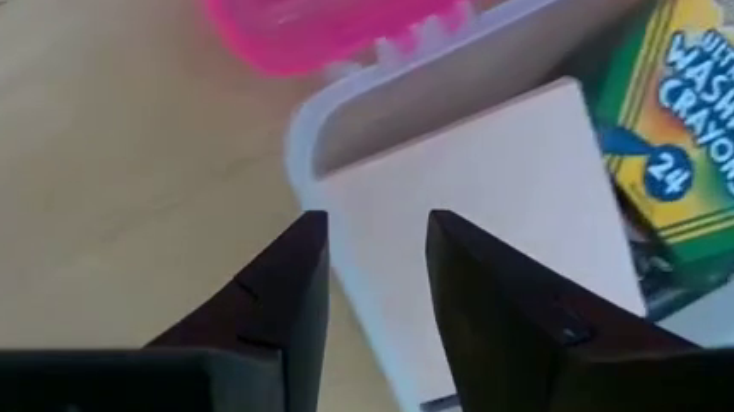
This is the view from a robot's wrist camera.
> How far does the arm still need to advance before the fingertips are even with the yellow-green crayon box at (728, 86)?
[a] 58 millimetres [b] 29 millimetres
a
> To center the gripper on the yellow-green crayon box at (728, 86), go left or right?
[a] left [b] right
b
